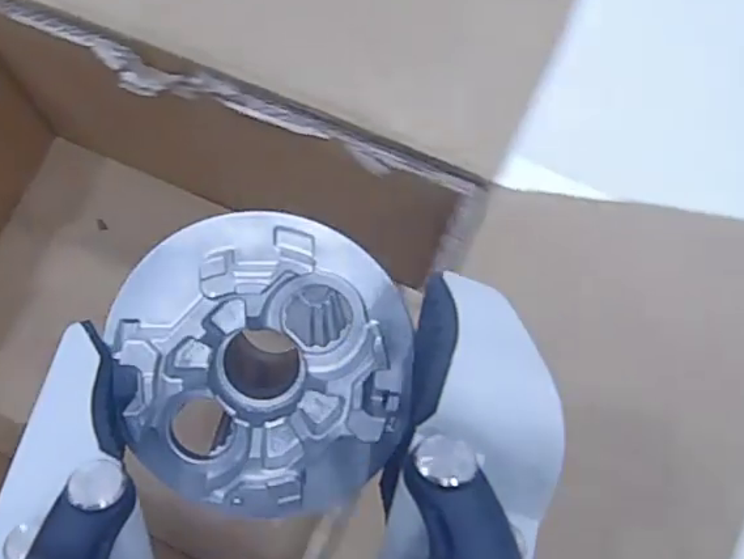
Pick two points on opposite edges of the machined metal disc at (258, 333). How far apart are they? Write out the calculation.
True span: about 5.6 cm
Edges: (258, 211), (258, 519)
Apparent span = 519 - 211 = 308 px
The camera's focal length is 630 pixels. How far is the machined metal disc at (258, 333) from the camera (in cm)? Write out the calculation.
Depth = focal length * true span / apparent span = 630 * 5.6 / 308 = 11.5 cm
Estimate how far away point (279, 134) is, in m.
0.294
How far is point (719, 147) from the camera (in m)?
1.071
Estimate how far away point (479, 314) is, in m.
0.107
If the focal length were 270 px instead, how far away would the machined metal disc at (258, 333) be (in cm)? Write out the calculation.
Depth = focal length * true span / apparent span = 270 * 5.6 / 308 = 4.9 cm
